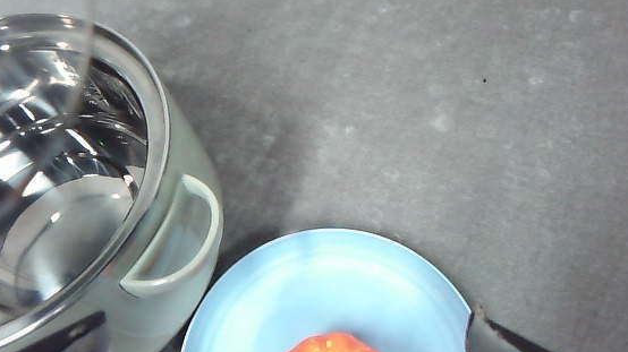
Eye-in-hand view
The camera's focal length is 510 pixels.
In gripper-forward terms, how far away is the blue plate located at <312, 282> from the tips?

0.220 m or so.

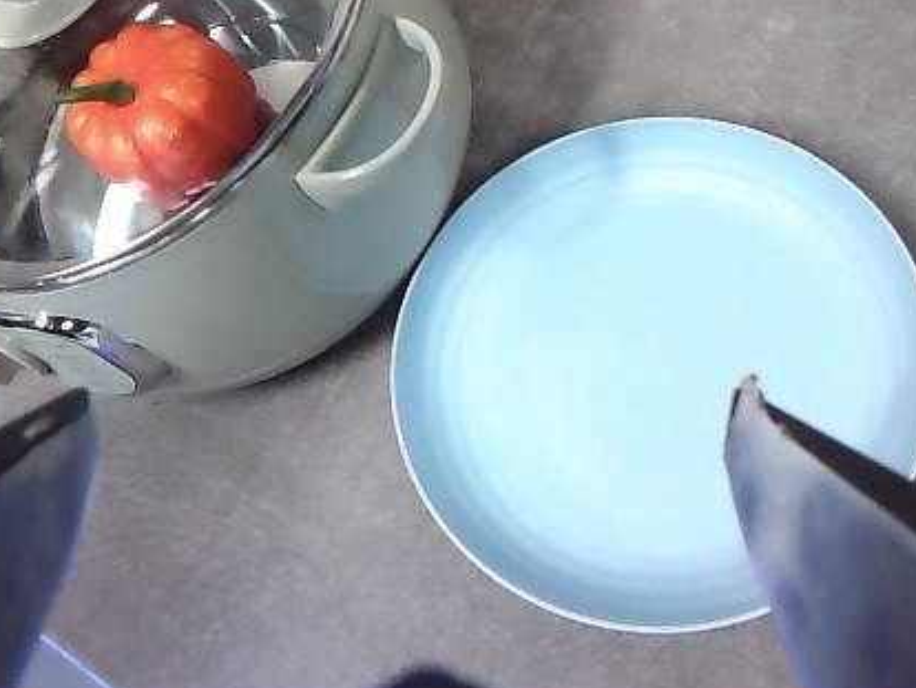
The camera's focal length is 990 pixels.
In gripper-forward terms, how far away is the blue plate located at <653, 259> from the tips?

0.261 m or so.

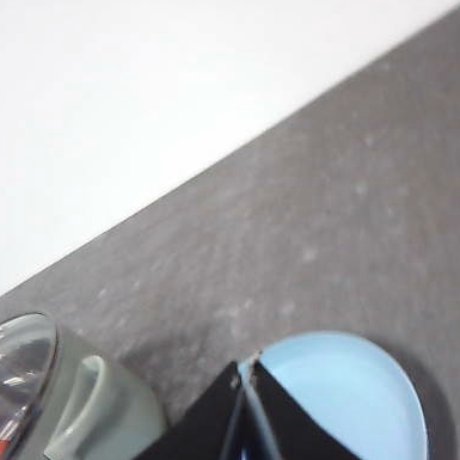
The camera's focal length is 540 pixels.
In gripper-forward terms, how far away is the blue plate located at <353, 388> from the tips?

0.199 m or so.

